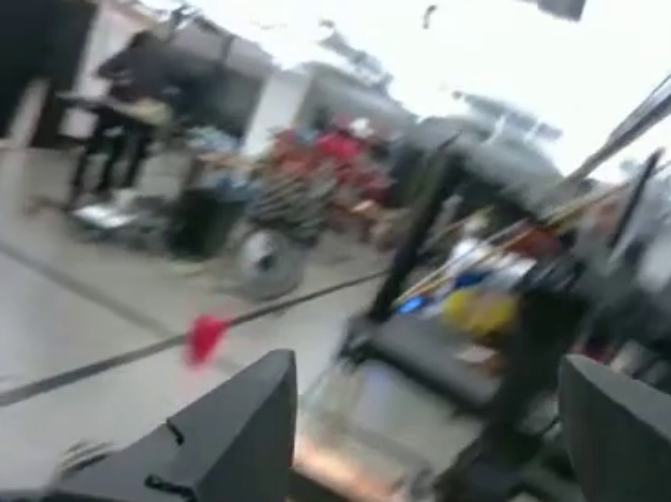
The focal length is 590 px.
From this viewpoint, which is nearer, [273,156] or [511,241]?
[511,241]

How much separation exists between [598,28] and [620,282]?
3.83 m

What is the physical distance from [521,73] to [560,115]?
1.527ft

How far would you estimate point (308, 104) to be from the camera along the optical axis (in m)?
5.27

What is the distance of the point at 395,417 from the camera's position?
331.0cm

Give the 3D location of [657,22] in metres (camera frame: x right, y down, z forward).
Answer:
(1.886, -1.341, 3.367)

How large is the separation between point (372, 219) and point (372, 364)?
4.32 m

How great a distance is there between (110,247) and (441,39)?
3.02 m

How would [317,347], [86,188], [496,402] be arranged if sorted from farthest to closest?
[86,188]
[317,347]
[496,402]

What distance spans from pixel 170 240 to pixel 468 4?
2.89 meters

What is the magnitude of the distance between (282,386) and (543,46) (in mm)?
4889

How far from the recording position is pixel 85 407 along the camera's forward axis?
92.28 inches

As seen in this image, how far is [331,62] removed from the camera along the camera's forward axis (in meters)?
5.20

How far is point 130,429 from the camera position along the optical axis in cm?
230.5

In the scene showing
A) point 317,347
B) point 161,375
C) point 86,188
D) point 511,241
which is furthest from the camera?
point 86,188

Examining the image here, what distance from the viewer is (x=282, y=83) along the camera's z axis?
5219 mm

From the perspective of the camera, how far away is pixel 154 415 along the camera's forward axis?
2.46m

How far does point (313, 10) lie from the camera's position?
5042mm

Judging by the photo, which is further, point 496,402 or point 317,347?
point 317,347

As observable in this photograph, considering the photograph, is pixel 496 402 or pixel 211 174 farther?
pixel 211 174

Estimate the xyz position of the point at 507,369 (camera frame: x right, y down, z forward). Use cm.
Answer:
(21.5, 14.8, 72.0)

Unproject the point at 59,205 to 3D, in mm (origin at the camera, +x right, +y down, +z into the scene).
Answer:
(-2063, -338, 4623)

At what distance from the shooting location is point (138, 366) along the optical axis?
9.267 feet
